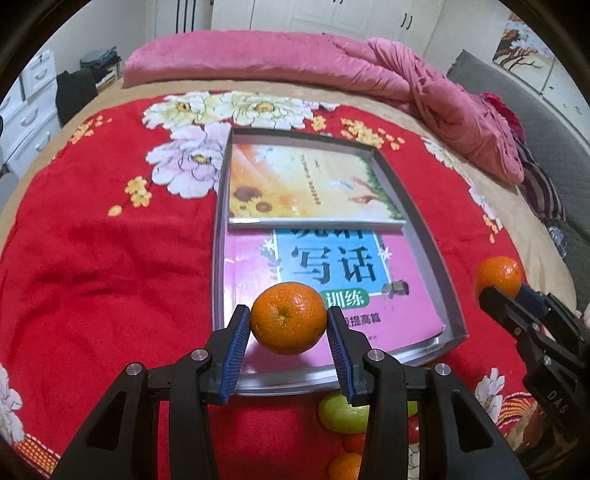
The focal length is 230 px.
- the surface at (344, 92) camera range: 54 cm
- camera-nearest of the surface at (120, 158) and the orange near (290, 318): the orange near (290, 318)
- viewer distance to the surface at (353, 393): 6 cm
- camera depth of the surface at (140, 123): 27 cm
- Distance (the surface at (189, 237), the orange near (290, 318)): 14 cm
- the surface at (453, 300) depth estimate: 19 cm
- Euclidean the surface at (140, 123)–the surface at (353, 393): 42 cm
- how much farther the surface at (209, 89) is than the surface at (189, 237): 22 cm
